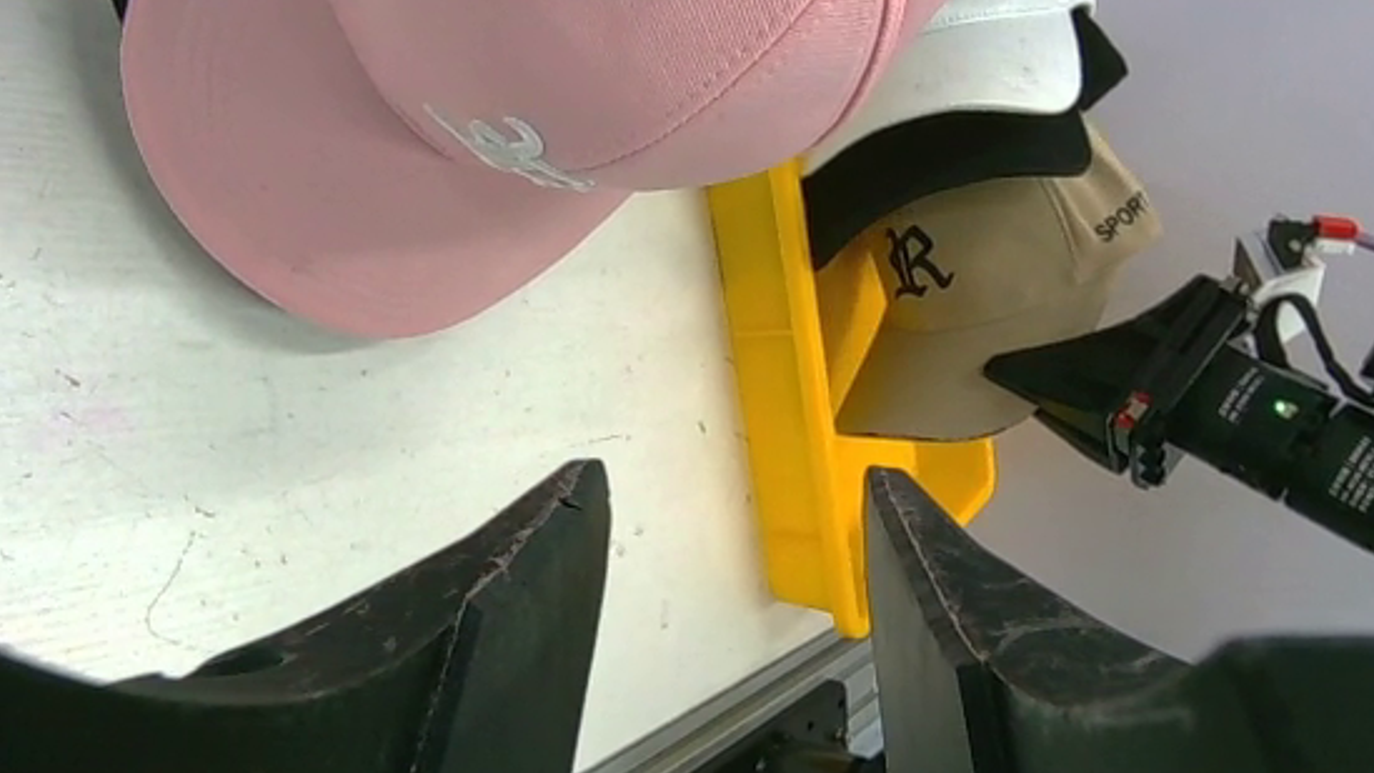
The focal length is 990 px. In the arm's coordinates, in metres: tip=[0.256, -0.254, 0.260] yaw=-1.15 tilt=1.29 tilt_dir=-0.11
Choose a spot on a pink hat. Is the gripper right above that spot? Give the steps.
Pink hat: pixel (446, 6)
Where the gripper would land: (3, 476)
Offset right in the picture ≈ 0.016 m
Offset up in the picture ≈ 0.105 m
Picture right, in the arm's axes = (cos(yaw), sin(yaw)) = (cos(-1.15), sin(-1.15)) = (0.408, -0.913)
Picture up, in the arm's axes = (-sin(yaw), cos(yaw)) = (0.913, 0.408)
Move = offset right · picture right + offset up · picture up = 0.016 · (0.408, -0.913) + 0.105 · (0.913, 0.408) = (0.102, 0.028) m
Target = tip + move = (0.256, -0.254) + (0.102, 0.028) = (0.358, -0.226) m
Length of the move = √(0.102² + 0.028²) = 0.106 m
Lined up (within 0.02 m)? 0.106 ≥ 0.02, so no
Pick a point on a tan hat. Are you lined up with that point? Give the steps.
Tan hat: pixel (997, 266)
Where the gripper would land: (3, 476)
Offset right in the picture ≈ 0.390 m
Offset up in the picture ≈ 0.112 m
Picture right, in the arm's axes = (cos(yaw), sin(yaw)) = (cos(-1.15), sin(-1.15)) = (0.408, -0.913)
Picture up, in the arm's axes = (-sin(yaw), cos(yaw)) = (0.913, 0.408)
Move = offset right · picture right + offset up · picture up = 0.390 · (0.408, -0.913) + 0.112 · (0.913, 0.408) = (0.261, -0.310) m
Target = tip + move = (0.256, -0.254) + (0.261, -0.310) = (0.517, -0.564) m
Length of the move = √(0.261² + (-0.310)²) = 0.405 m
Lined up (within 0.02 m)? 0.405 ≥ 0.02, so no
